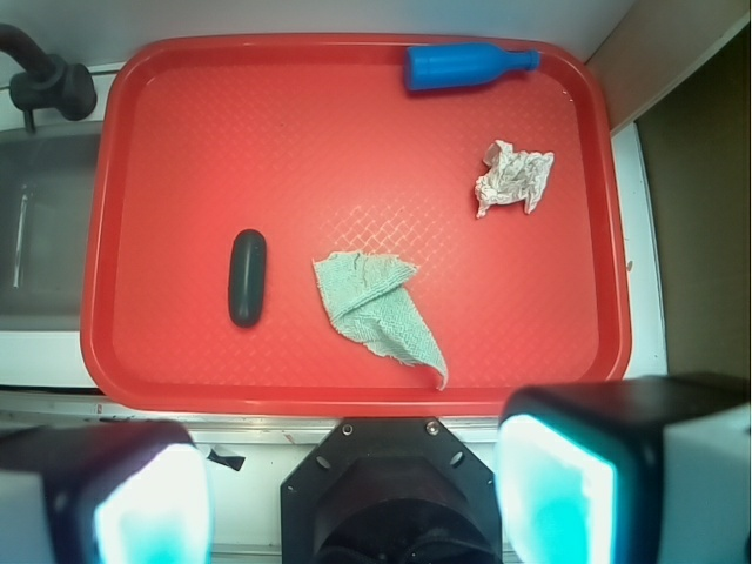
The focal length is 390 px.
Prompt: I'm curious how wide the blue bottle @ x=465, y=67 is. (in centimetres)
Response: 3.5 cm.

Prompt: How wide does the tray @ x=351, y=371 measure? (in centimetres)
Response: 41.5 cm.

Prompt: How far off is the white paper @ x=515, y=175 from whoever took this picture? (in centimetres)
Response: 28.5 cm.

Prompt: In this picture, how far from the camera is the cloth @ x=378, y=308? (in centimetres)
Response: 28.3 cm.

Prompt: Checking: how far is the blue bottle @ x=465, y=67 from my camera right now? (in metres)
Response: 0.301 m.

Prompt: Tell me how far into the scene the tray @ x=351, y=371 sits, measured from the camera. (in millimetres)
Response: 293 mm.

